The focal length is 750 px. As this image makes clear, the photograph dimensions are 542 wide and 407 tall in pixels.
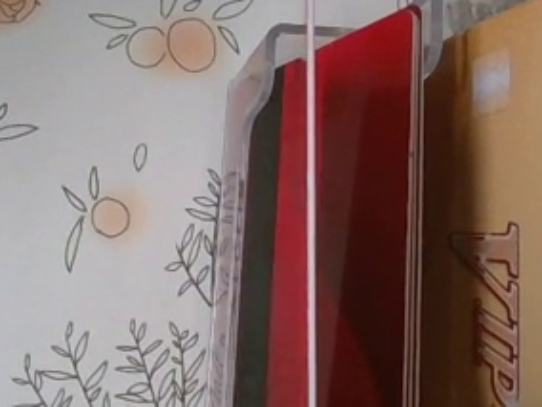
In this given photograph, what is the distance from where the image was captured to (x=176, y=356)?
0.16 metres

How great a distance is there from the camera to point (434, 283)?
0.409ft

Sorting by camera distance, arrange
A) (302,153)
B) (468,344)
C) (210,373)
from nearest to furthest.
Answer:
(468,344) < (302,153) < (210,373)

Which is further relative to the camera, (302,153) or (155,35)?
(155,35)

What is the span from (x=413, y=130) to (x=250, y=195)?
1.82 inches

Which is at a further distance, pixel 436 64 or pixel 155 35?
pixel 155 35

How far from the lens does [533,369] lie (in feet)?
0.34

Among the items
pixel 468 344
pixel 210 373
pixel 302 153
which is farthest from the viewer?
pixel 210 373

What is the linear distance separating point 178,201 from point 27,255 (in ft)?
0.11

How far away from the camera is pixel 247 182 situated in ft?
0.51

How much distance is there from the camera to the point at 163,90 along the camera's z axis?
0.547 ft

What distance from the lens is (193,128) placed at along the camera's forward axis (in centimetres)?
16.6

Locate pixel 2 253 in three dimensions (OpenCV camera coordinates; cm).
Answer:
(-5.6, 1.0, 15.6)

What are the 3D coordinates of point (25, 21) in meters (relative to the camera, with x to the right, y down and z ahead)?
(-0.054, -0.040, 0.166)

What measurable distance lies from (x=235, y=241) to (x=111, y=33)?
5.4 cm

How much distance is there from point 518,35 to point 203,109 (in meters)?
0.07

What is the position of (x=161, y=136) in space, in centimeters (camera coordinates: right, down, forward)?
(-2.4, -1.5, 16.5)

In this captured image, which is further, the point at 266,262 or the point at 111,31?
the point at 111,31

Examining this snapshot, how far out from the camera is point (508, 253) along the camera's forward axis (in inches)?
4.44

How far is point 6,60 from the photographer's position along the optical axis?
0.538 ft

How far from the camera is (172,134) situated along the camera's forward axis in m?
0.17

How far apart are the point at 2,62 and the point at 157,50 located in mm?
33

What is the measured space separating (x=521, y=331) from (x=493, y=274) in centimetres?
1.0
